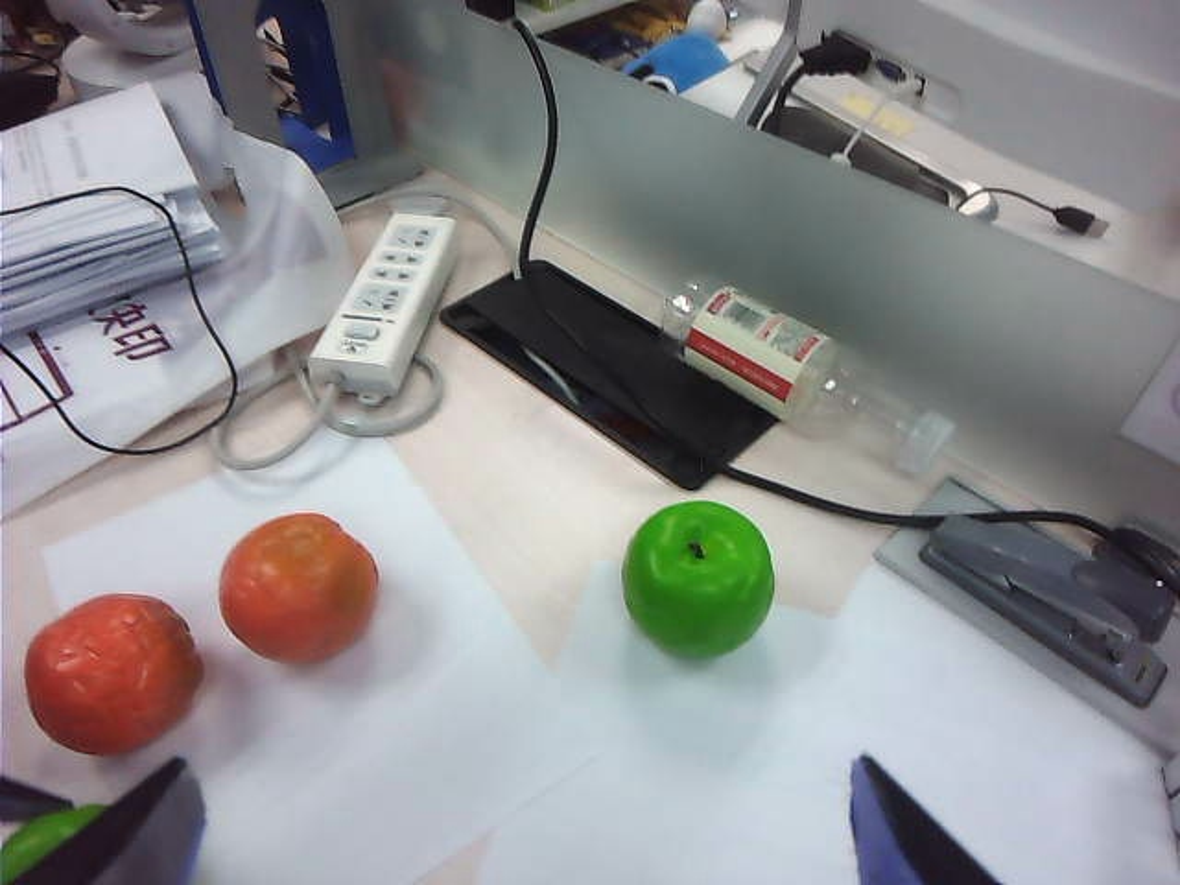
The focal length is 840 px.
**Question:** What's the end-to-end length of the plastic bottle? Report lengths in mm. Digits only.
**Answer:** 210

